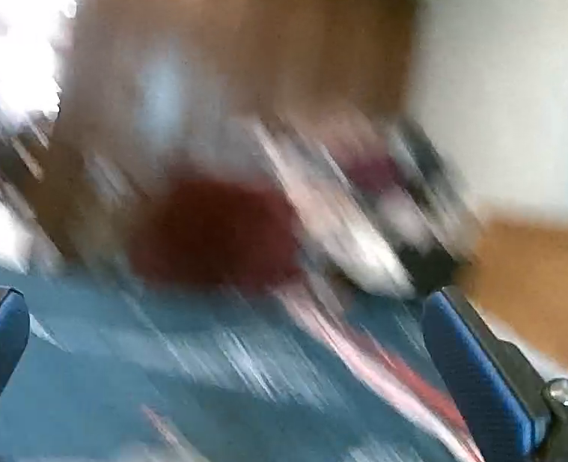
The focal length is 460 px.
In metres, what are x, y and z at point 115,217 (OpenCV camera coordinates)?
(-0.628, -0.043, 1.646)

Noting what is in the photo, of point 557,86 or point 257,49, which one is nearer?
point 557,86

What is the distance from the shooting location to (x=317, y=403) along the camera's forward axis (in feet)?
2.971

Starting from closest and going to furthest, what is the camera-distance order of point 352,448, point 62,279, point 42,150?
1. point 352,448
2. point 62,279
3. point 42,150

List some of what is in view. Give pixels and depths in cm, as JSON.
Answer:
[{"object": "tall brown wooden wardrobe", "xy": [244, 27], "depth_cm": 213.0}]

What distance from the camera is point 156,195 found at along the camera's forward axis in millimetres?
1657

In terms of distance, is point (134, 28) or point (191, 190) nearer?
point (191, 190)

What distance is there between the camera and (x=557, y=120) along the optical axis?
1.338m

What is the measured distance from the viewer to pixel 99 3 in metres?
1.939

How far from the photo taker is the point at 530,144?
57.49 inches

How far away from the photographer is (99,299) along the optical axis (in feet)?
3.966

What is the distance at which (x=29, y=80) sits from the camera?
1.921 metres

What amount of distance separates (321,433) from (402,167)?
137.8 cm

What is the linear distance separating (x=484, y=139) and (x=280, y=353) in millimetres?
1180

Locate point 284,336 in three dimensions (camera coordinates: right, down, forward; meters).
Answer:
(0.007, 0.290, 1.245)

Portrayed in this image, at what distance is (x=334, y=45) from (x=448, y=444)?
199.8 centimetres

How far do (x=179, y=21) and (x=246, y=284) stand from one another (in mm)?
1328

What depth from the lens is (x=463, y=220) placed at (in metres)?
1.710
